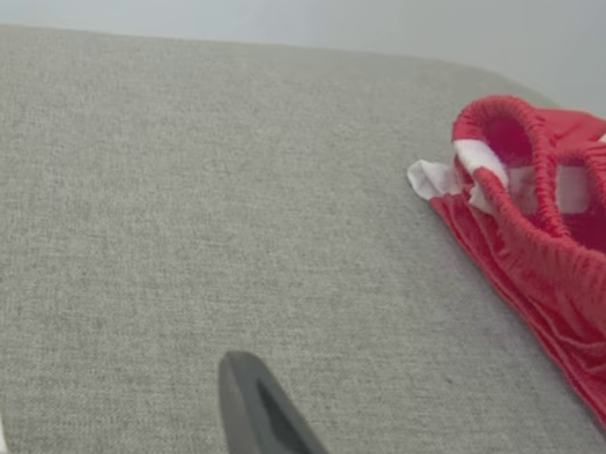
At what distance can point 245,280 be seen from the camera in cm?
20.4

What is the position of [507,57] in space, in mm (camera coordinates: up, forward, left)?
(136, 651, -162)

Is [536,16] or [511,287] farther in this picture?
[536,16]

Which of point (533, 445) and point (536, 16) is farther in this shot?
point (536, 16)

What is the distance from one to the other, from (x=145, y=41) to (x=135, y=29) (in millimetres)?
200

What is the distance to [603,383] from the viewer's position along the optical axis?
201 mm

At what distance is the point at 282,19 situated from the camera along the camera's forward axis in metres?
0.58

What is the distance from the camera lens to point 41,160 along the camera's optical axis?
0.23m

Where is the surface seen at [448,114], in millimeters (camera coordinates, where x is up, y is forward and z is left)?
(53, 370, -67)

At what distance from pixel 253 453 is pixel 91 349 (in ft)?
0.29

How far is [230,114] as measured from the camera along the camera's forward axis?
30.1 cm

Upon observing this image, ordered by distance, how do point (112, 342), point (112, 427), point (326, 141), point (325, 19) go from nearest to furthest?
point (112, 427) → point (112, 342) → point (326, 141) → point (325, 19)

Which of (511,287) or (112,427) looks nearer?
(112,427)

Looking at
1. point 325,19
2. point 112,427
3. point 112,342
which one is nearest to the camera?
point 112,427

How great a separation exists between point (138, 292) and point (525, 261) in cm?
11.5

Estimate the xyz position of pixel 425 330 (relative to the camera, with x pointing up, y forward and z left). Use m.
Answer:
(-0.031, 0.209, -0.035)

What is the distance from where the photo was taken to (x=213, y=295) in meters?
0.19

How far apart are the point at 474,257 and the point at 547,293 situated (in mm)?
35

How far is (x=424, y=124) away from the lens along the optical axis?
0.35 meters

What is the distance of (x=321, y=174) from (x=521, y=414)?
11.9 centimetres

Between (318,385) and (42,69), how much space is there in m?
0.21

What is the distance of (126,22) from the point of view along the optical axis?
552 millimetres

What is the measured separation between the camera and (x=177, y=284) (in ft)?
0.64
